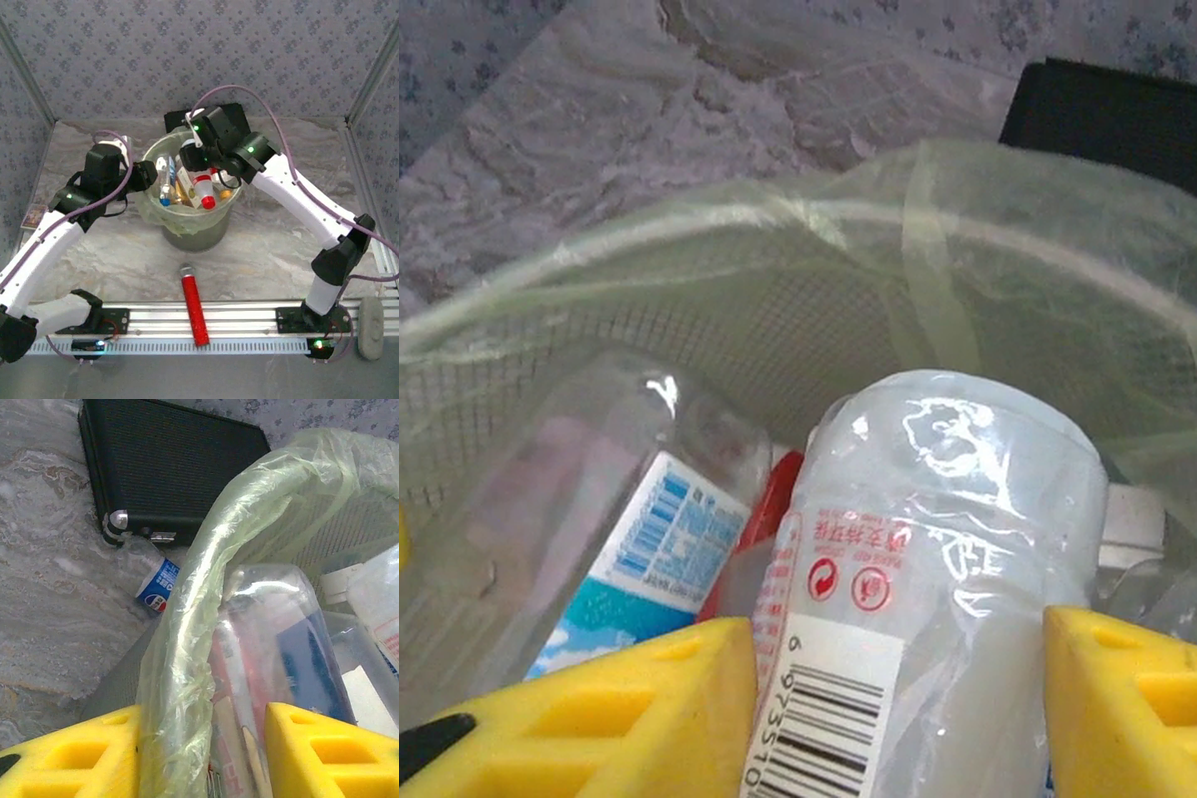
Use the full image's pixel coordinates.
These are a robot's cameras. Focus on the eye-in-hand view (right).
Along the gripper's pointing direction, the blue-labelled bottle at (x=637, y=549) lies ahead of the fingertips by 4.0 cm.
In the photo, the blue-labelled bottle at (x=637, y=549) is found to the left of the gripper.
